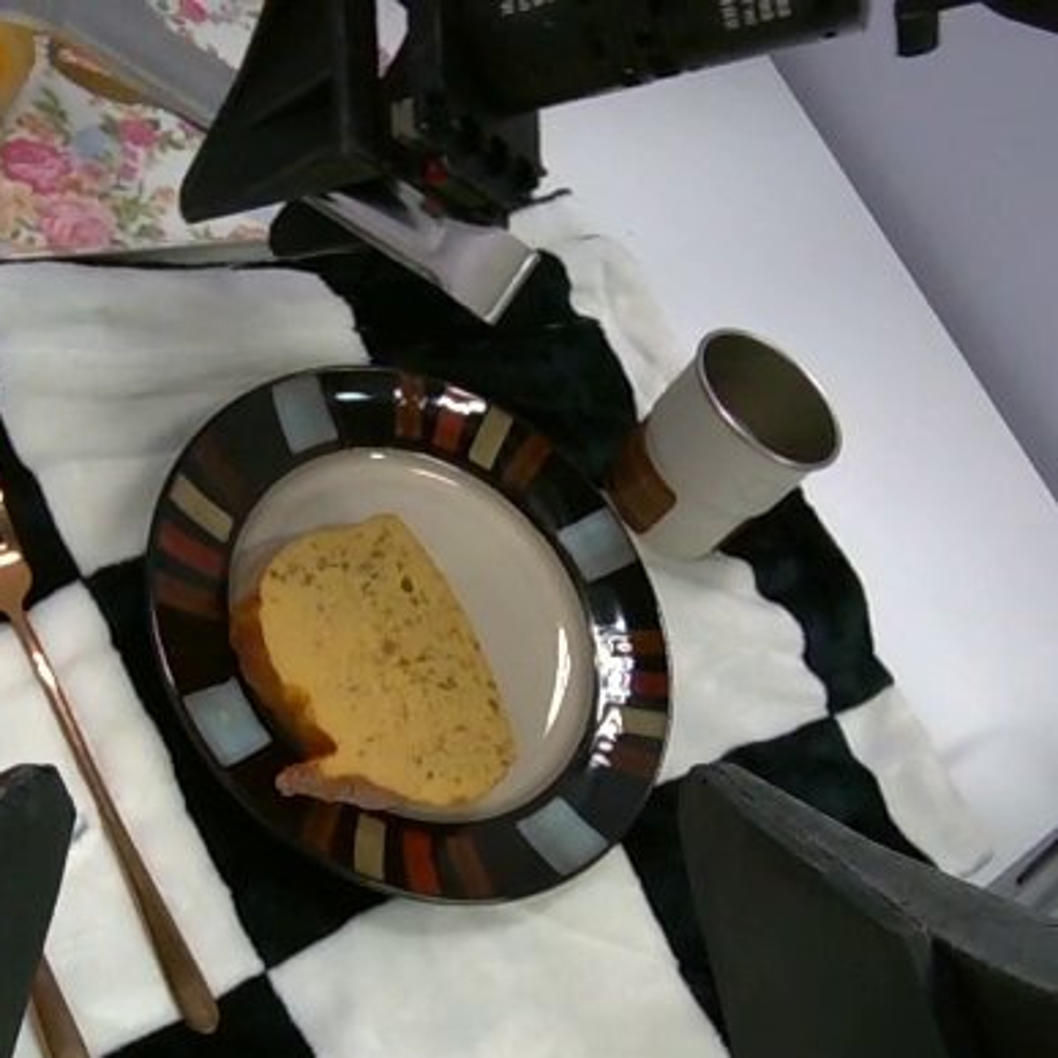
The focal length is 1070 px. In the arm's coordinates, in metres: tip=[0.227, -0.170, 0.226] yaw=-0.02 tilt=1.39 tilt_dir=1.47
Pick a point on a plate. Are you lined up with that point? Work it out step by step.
Plate: at (328, 448)
Where the gripper would land if it went straight down: (94, 1017)
Error right in the picture: about 0.060 m
Error up in the picture: about 0.220 m
Picture right, in the arm's axes = (cos(yaw), sin(yaw)) = (cos(-0.02), sin(-0.02)) = (1.000, -0.020)
Picture up, in the arm's axes = (-sin(yaw), cos(yaw)) = (0.020, 1.000)
Move = error right * picture right + error up * picture up = 0.060 * (1.000, -0.020) + 0.220 * (0.020, 1.000) = (0.064, 0.219) m
New position = tip + move = (0.227, -0.170) + (0.064, 0.219) = (0.291, 0.049) m
Length of the move = sqrt(0.064^2 + 0.219^2) = 0.228 m
Lined up (within 0.02 m)? 0.228 >= 0.02, so no
